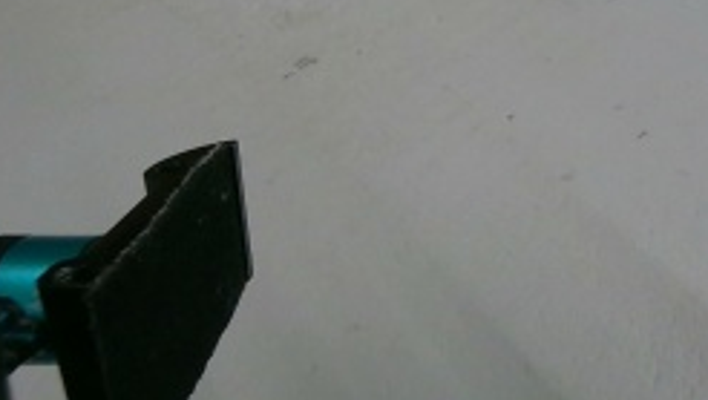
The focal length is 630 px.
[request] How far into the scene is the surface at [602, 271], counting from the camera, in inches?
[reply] 6.6
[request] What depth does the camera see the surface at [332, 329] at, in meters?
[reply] 0.169
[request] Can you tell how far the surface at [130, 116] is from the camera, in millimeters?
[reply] 236
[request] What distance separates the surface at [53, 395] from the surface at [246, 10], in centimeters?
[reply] 16.9
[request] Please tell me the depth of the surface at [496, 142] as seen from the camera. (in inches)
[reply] 8.0
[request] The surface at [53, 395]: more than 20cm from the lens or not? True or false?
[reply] False.
